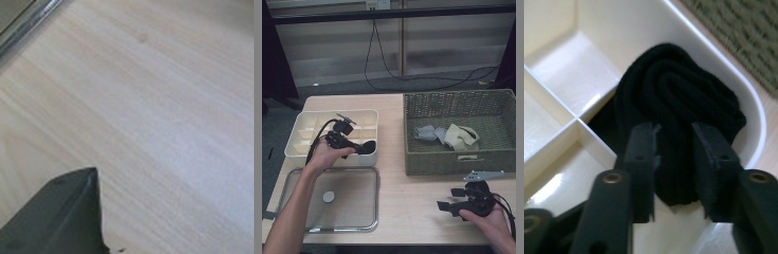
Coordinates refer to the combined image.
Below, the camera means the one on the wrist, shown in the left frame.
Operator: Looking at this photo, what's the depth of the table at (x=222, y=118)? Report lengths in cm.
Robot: About 15.9 centimeters
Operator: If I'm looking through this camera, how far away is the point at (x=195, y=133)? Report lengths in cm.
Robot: About 16.2 centimeters
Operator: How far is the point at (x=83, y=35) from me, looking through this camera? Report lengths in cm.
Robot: About 23.6 centimeters
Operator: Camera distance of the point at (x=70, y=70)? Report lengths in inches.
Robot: About 8.9 inches
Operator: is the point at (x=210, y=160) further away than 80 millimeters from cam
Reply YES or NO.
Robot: YES
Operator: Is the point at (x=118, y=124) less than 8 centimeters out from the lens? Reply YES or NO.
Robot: NO
